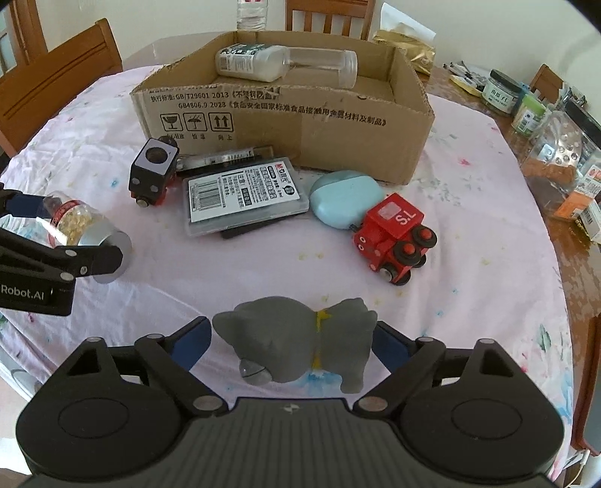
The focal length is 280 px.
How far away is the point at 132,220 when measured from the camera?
0.202 m

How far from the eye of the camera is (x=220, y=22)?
0.944 meters

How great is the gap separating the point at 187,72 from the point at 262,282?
10.02 inches

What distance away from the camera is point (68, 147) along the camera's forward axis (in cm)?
25.8

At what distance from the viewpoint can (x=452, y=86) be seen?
41.0cm

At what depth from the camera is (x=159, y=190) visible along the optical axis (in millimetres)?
182

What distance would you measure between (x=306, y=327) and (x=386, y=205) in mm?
111

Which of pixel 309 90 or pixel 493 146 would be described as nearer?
pixel 309 90

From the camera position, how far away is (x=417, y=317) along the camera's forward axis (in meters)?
0.169

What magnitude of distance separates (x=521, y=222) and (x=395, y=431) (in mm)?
294

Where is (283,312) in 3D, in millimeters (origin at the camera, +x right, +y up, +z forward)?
(-3, -23, 115)

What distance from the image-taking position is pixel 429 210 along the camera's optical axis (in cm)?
21.9

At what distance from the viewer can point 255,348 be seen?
4.18 inches

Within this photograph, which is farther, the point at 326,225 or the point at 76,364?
the point at 326,225

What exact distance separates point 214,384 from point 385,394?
11.4 cm

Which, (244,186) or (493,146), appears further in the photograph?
(493,146)

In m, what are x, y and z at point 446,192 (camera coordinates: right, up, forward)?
(0.148, 0.062, 0.232)

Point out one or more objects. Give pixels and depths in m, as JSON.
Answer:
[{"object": "box", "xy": [300, 124], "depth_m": 0.192}, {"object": "grey toy", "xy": [300, 349], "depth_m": 0.109}]
